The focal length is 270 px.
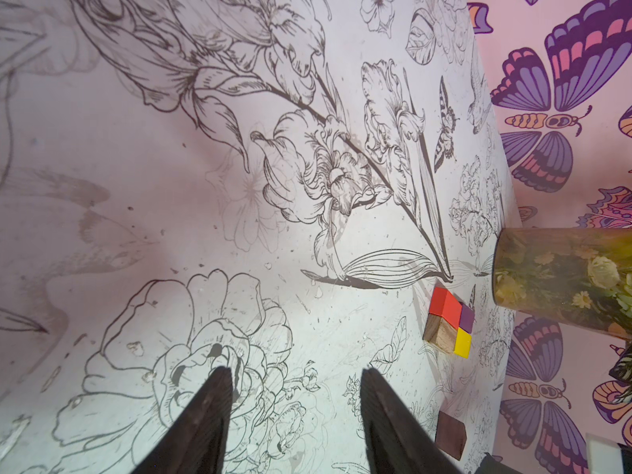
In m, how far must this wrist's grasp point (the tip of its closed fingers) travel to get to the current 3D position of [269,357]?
0.068

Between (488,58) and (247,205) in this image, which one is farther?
(488,58)

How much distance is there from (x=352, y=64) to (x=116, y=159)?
16.6cm

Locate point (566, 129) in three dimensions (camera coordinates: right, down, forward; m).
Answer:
(0.421, -0.171, 0.475)

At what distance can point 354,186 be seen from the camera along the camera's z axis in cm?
20.4

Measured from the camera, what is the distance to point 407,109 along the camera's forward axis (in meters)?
0.253

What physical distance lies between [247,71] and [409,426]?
15.2cm

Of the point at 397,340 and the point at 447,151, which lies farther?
the point at 447,151

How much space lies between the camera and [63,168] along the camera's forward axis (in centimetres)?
8.6

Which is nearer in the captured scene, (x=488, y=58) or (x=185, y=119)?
(x=185, y=119)

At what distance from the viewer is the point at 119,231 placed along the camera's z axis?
0.327 ft

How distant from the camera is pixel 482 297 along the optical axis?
480mm

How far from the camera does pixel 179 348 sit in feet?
0.391

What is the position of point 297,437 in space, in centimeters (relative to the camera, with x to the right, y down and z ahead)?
(-1.3, 12.6, 17.9)

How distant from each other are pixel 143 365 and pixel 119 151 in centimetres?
8.3

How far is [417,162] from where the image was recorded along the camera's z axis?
0.901ft

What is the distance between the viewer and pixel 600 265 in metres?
0.425

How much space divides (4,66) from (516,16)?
50.6 cm

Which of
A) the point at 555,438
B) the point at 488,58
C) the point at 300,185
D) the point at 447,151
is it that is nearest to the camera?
the point at 300,185

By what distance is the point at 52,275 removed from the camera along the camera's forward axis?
87mm

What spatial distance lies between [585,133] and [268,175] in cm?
58.7

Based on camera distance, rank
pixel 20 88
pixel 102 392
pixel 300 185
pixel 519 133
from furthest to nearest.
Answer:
1. pixel 519 133
2. pixel 300 185
3. pixel 102 392
4. pixel 20 88

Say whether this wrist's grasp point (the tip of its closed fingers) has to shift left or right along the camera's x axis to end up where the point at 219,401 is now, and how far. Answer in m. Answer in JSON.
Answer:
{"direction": "left", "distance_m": 0.023}

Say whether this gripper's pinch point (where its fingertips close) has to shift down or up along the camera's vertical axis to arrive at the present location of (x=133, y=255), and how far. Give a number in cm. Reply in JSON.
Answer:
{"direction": "up", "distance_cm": 4.2}

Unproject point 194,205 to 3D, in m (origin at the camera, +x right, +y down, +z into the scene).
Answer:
(-0.056, -0.014, 0.120)

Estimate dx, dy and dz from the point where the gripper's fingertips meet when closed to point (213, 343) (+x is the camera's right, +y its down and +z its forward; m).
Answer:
(-0.045, 0.001, 0.036)
